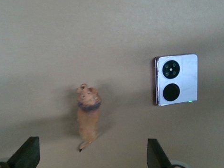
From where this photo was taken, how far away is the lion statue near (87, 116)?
10.2 in.
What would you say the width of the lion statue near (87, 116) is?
1.3 in.
